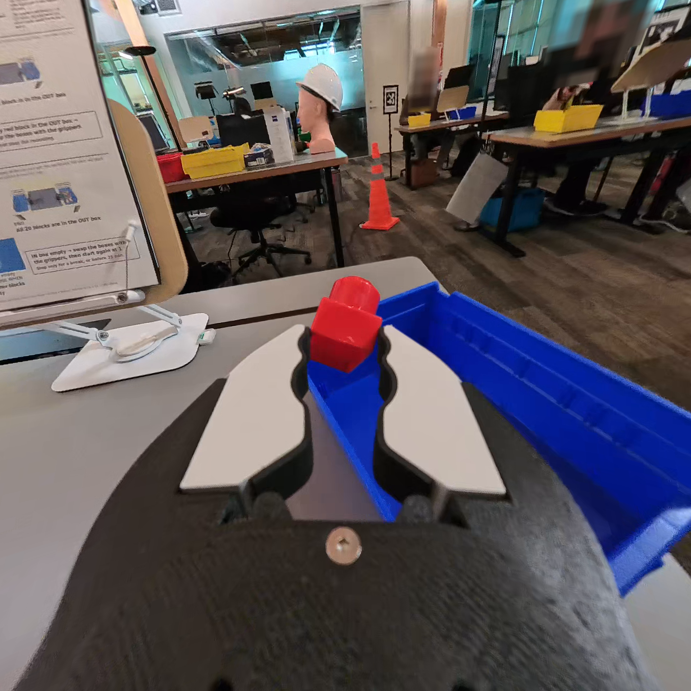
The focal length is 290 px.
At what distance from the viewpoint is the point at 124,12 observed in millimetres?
4074

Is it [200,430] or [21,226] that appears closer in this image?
[200,430]

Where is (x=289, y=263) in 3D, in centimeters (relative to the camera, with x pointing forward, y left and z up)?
(245.7, 47.1, 69.1)

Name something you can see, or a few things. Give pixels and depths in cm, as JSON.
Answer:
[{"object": "blue box", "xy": [542, 403], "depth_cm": 28.8}, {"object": "instruction sheet", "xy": [56, 149], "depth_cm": 33.2}, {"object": "red block", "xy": [346, 329], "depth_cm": 13.5}, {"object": "orange cone", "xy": [377, 190], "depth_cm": 271.9}]

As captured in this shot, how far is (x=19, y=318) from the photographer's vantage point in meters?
0.356

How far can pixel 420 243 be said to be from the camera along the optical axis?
248.1cm

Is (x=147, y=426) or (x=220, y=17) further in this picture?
(x=220, y=17)

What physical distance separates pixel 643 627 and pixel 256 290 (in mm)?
680

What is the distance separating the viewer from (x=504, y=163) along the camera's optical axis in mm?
2161

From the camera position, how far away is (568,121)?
65.44 inches

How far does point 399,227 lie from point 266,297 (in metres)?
2.570

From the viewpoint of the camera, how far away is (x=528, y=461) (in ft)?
0.230

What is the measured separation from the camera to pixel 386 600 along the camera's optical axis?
4.4 cm

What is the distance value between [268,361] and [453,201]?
2.620m

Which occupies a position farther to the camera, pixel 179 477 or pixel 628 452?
pixel 628 452

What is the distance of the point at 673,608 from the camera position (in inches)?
7.83

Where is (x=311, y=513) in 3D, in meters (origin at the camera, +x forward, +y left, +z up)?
(0.273, 0.032, -0.158)

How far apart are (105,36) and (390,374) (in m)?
7.118
